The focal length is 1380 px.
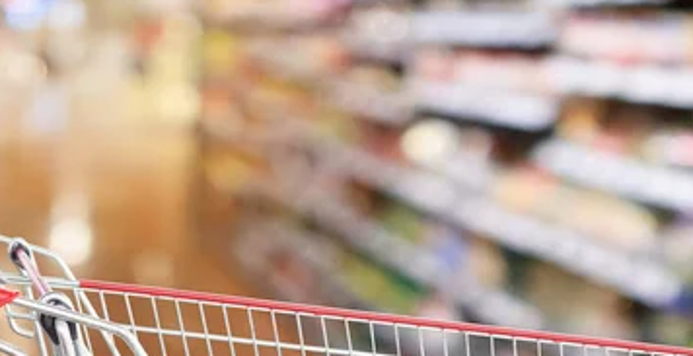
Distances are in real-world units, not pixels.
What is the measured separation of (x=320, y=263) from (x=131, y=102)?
15.5 metres

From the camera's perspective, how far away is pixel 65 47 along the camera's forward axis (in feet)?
78.7

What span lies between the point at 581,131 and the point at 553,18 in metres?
0.39

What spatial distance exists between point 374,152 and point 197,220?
12.4 ft

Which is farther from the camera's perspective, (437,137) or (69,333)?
(437,137)

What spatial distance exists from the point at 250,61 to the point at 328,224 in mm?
2525

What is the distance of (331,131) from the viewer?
684 cm

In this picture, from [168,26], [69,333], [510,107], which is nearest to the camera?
[69,333]

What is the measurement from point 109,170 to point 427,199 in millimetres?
8681

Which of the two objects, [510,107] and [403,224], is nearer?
[510,107]

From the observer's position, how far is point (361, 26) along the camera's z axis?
248 inches

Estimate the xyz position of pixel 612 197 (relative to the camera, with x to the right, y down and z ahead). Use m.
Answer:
(0.74, 0.05, 3.91)

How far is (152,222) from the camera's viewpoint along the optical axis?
991 cm

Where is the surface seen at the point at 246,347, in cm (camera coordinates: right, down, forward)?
(-39, 66, 538)

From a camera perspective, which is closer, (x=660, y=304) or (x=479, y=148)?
(x=660, y=304)

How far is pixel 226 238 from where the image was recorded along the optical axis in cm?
882

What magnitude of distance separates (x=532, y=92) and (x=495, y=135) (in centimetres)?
34

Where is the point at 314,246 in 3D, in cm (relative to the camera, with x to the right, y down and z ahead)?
(-16, 34, 696)

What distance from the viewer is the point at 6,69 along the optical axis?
2337 cm

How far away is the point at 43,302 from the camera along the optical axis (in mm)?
1267

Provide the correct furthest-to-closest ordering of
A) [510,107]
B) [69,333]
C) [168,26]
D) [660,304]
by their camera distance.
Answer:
1. [168,26]
2. [510,107]
3. [660,304]
4. [69,333]

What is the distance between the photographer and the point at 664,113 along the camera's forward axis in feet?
12.3

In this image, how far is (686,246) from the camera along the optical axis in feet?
10.9
